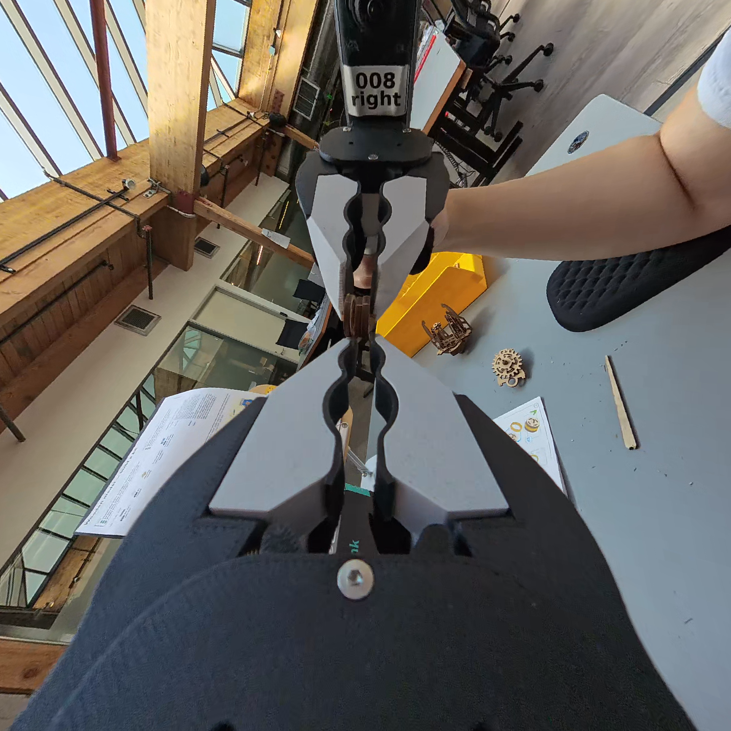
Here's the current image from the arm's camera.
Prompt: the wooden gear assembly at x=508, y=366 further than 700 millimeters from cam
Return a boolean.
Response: false

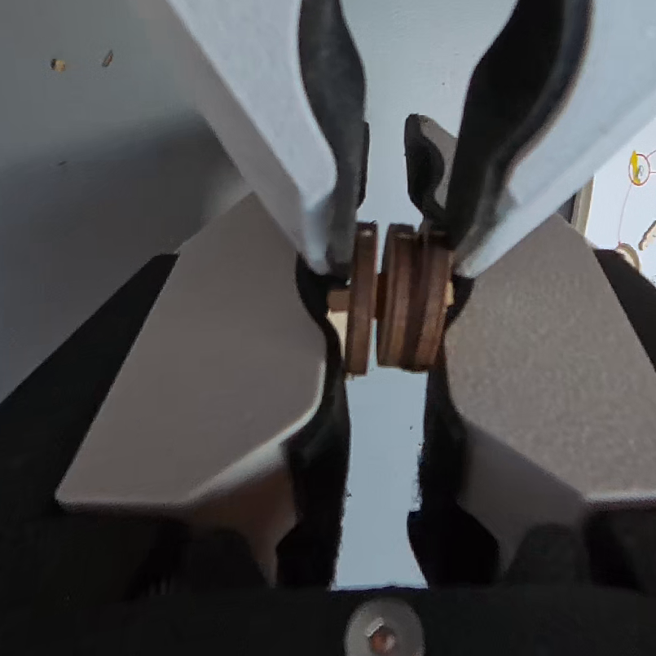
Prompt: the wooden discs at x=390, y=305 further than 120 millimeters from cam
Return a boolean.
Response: false

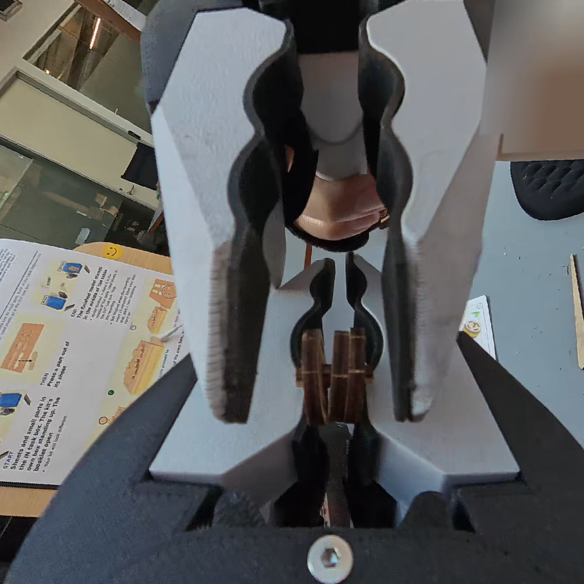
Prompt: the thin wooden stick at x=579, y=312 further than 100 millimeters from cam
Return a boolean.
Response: true

